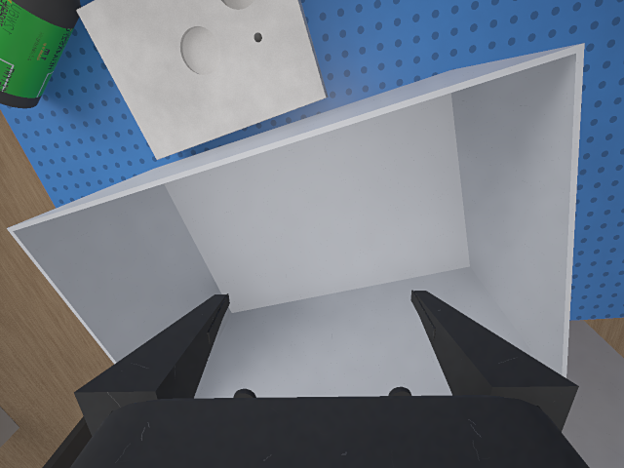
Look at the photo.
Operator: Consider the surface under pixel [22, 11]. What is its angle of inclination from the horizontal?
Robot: 35 deg
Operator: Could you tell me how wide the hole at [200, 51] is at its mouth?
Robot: 3.9 centimeters
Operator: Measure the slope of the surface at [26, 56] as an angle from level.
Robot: 57 deg
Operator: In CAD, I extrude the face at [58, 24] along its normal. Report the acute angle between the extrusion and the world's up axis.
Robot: 80 deg
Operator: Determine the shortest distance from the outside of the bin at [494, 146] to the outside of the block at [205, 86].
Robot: 0.9 centimeters
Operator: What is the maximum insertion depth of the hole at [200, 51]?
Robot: 0.5 centimeters
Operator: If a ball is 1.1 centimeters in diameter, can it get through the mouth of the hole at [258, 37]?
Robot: nope
